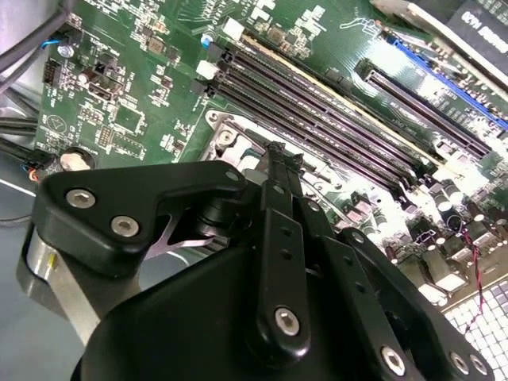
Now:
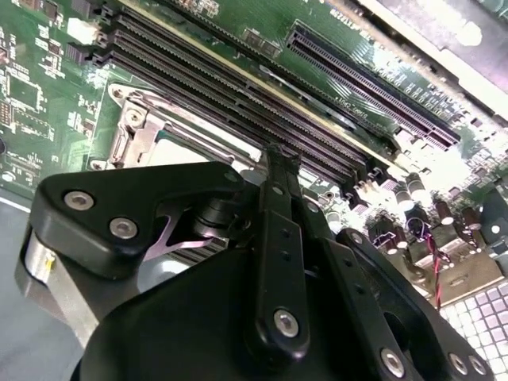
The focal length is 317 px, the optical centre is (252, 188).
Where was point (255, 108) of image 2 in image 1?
[329, 129]
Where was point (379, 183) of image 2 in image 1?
[428, 187]
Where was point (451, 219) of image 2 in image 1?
[482, 216]
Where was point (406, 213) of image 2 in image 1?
[443, 213]
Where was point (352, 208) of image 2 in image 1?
[404, 209]
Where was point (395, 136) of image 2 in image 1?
[437, 149]
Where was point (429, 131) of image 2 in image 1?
[468, 143]
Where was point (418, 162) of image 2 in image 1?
[454, 170]
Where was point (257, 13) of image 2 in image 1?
[339, 56]
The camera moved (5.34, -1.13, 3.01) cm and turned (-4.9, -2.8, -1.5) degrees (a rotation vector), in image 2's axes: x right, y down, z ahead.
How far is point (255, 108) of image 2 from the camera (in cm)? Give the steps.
In image 1: (329, 129)
Lens distortion: small
Corrected for the turn = (329, 129) rotated by (4.9, 2.8, 1.5) degrees = (349, 102)
Shift in x = 349 - 255 = 94 px
Pixels from centre = 349 - 252 = 97 px
Depth = (focal length * move right - pixels from centre * move ahead) / shift = (317 * 5.34 - 97 * 3.01) / 94 = (1692.78 - 291.97) / 94 = 1400.81 / 94 = 14.9 cm
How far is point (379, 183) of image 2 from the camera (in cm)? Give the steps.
In image 1: (428, 187)
Lens distortion: small
Corrected for the turn = (428, 187) rotated by (4.9, 2.8, 1.5) degrees = (450, 164)
Shift in x = 450 - 379 = 71 px
Pixels from centre = 450 - 252 = 198 px
Depth = (focal length * move right - pixels from centre * move ahead) / shift = (317 * 5.34 - 198 * 3.01) / 71 = (1692.78 - 595.98) / 71 = 1096.8 / 71 = 15.4 cm
